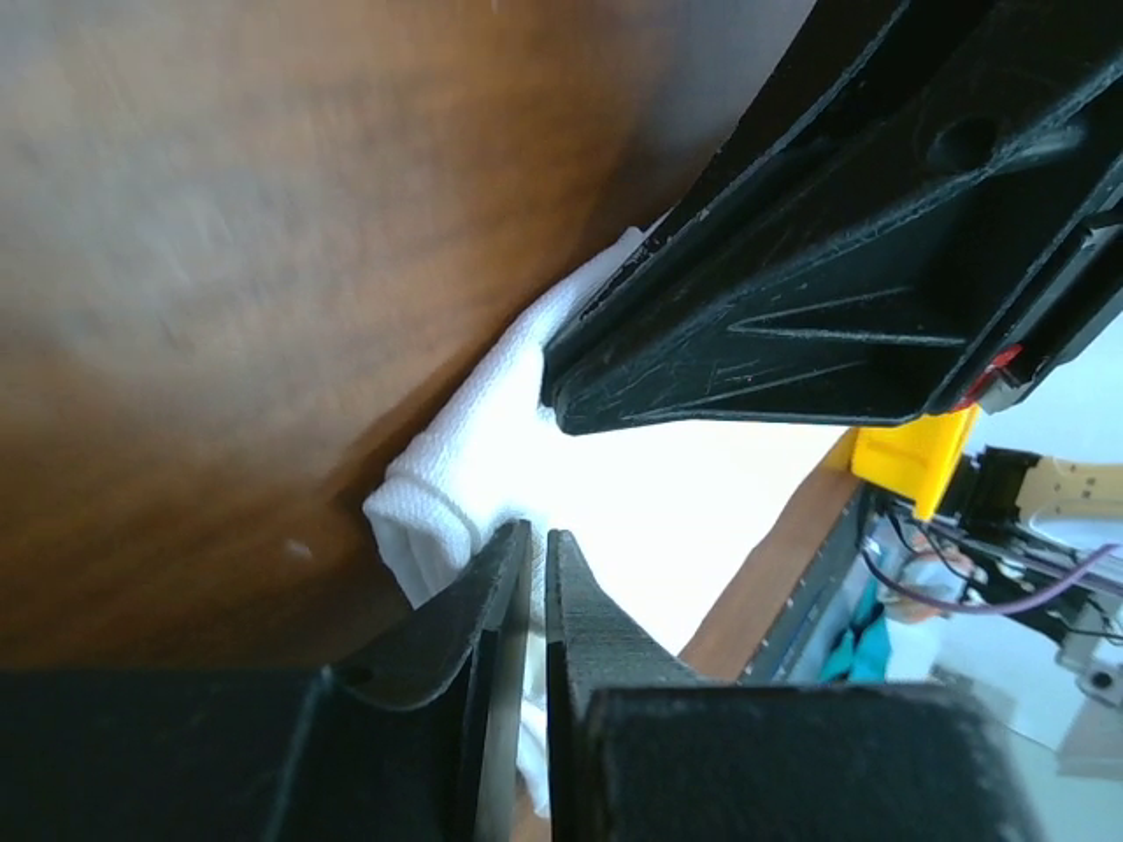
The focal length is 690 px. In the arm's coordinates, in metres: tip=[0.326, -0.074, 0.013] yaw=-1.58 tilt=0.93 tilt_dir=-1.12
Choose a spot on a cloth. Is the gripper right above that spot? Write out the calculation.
Cloth: pixel (664, 509)
Where the gripper would land: (519, 531)
Error right in the image: about 0.068 m
Error up in the image: about -0.030 m, after correcting for the viewing angle (in raw pixels, the point is above the landing spot)
Image right, in the arm's axes = (cos(yaw), sin(yaw)) = (cos(-1.58), sin(-1.58)) = (-0.009, -1.000)
Image up, in the arm's axes = (-sin(yaw), cos(yaw)) = (1.000, -0.009)
Move = error right * image right + error up * image up = 0.068 * (-0.009, -1.000) + (-0.030) * (1.000, -0.009) = (-0.031, -0.068) m
Target = tip + move = (0.326, -0.074) + (-0.031, -0.068) = (0.295, -0.142) m
Length of the move = sqrt((-0.031)^2 + (-0.068)^2) = 0.075 m
Lined up (within 0.02 m)? 0.075 >= 0.02, so no
